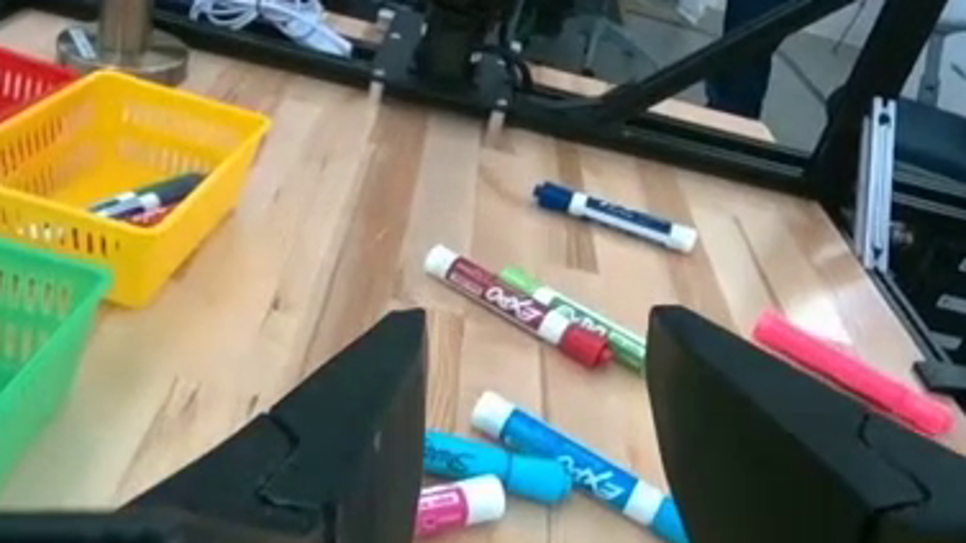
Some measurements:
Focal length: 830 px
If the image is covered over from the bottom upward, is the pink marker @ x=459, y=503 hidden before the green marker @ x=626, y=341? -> yes
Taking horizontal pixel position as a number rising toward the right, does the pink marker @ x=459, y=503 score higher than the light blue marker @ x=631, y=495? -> no
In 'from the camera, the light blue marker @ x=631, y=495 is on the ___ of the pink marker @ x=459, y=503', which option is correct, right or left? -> right
